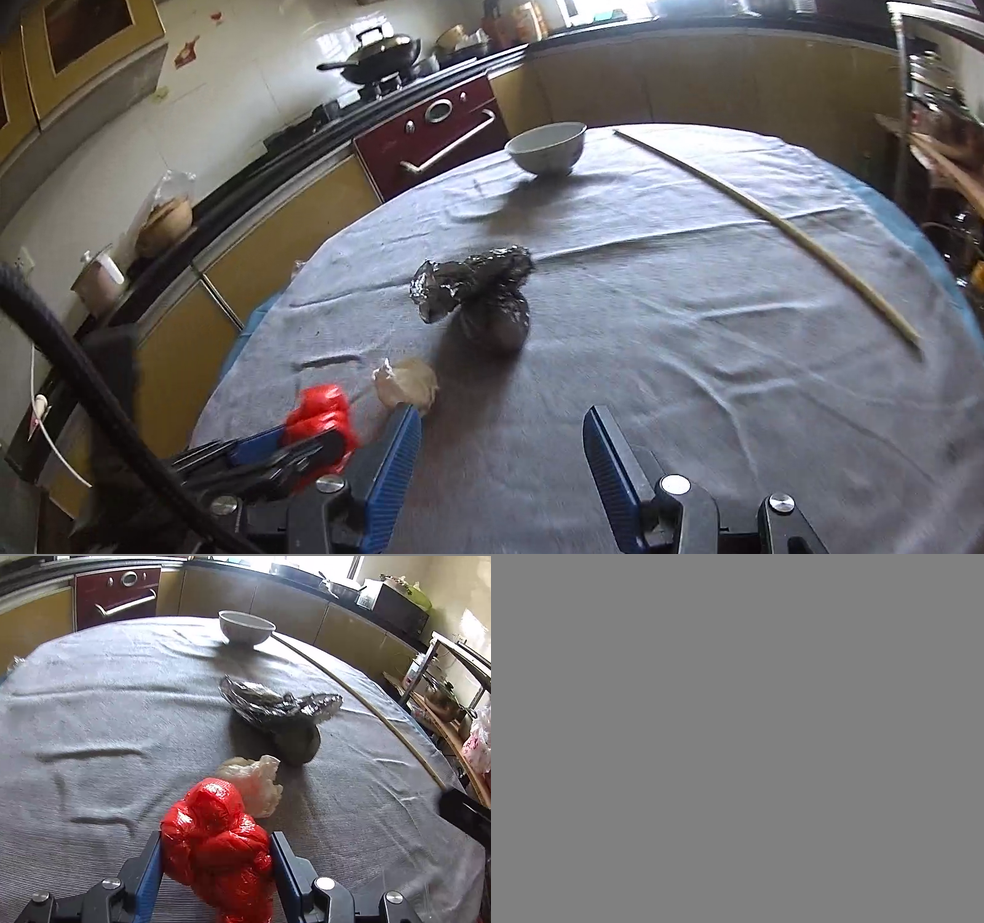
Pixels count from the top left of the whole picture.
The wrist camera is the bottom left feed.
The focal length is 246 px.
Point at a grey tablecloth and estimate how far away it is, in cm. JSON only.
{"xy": [75, 723], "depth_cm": 22.5}
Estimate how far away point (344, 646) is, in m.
1.191
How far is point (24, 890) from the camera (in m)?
0.116
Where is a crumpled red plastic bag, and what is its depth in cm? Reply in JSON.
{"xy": [219, 854], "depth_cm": 10.1}
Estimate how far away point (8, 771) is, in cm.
17.1
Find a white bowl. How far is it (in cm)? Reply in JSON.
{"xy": [247, 627], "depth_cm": 39.2}
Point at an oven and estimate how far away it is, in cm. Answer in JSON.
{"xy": [118, 594], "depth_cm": 60.8}
